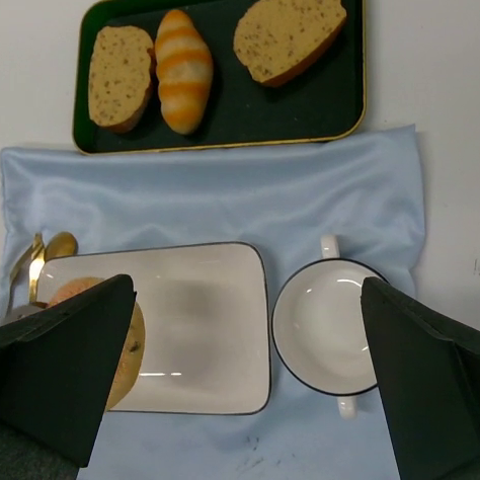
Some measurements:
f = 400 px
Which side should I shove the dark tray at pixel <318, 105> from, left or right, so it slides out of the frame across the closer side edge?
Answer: left
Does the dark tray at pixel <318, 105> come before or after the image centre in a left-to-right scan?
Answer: after
